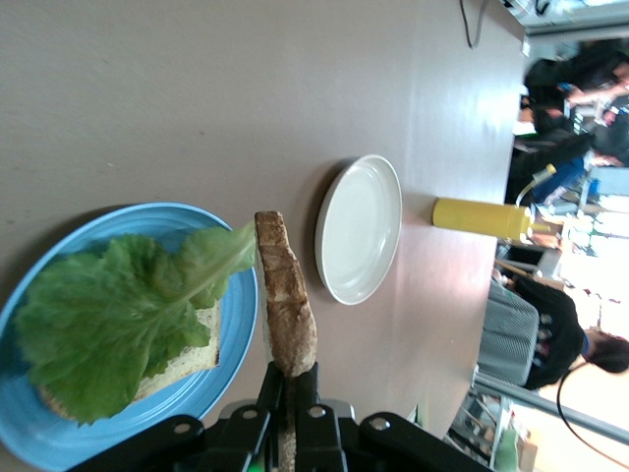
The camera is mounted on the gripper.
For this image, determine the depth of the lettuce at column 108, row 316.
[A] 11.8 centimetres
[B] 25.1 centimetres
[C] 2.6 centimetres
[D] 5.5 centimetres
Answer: B
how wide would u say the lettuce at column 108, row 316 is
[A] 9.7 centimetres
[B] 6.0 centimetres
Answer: A
